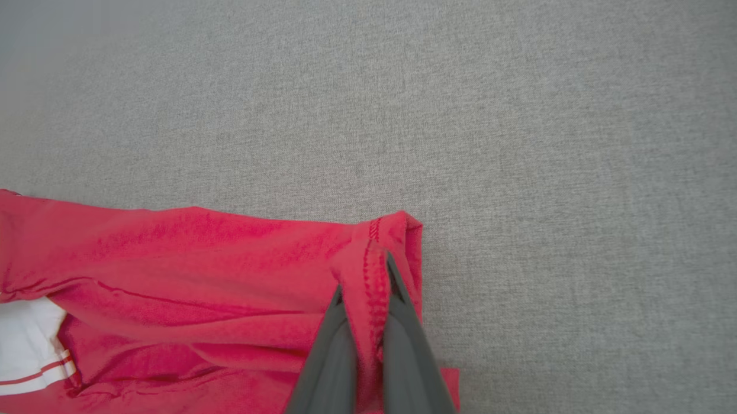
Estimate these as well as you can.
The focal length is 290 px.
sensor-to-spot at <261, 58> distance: 9.0 inches.
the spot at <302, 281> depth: 5.9 inches.
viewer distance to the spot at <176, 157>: 8.4 inches.
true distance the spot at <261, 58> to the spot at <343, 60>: 2.7 inches.
